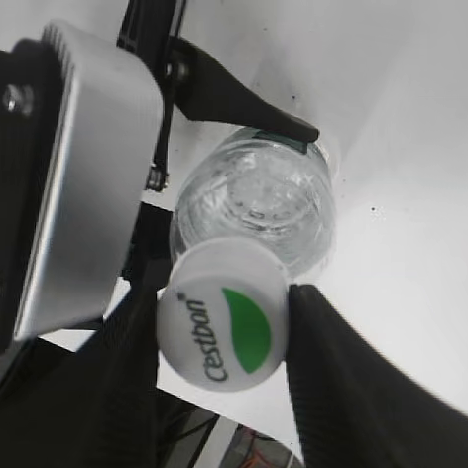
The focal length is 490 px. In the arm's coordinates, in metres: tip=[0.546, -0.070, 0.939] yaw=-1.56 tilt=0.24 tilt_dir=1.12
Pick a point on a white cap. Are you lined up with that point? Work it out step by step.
White cap: at (222, 330)
Where the gripper would land: (224, 321)
Error right in the picture: about 0.002 m
Error up in the picture: about 0.006 m
Picture right, in the arm's axes = (cos(yaw), sin(yaw)) = (cos(-1.56), sin(-1.56)) = (0.011, -1.000)
Picture up, in the arm's axes = (-sin(yaw), cos(yaw)) = (1.000, 0.011)
Move = error right * picture right + error up * picture up = 0.002 * (0.011, -1.000) + 0.006 * (1.000, 0.011) = (0.006, -0.002) m
New position = tip + move = (0.546, -0.070) + (0.006, -0.002) = (0.552, -0.072) m
Distance to move = sqrt(0.006^2 + (-0.002)^2) = 0.006 m
Lined up (within 0.02 m)? 0.006 < 0.02, so yes
